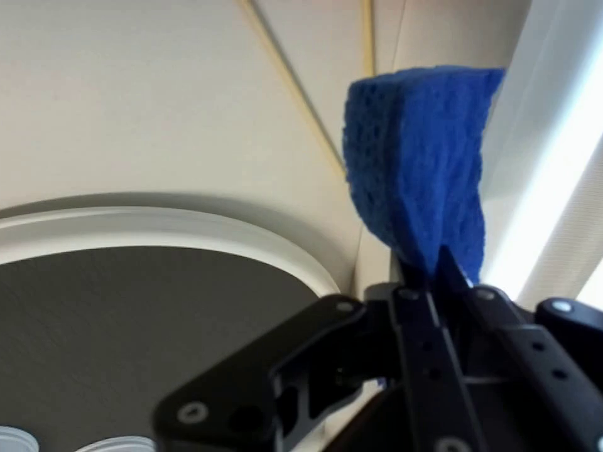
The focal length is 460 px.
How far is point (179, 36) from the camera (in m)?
0.254
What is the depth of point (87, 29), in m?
0.235
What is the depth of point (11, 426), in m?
0.356
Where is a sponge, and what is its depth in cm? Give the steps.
Pixel: (426, 157)
Edges: (344, 163), (480, 179)
Apparent size = √((480 - 344)² + (179 - 163)²) = 137 px
Real size ≈ 4.6 cm
Depth = focal length · real size / apparent size = 460 · 4.6 / 137 = 15.4 cm
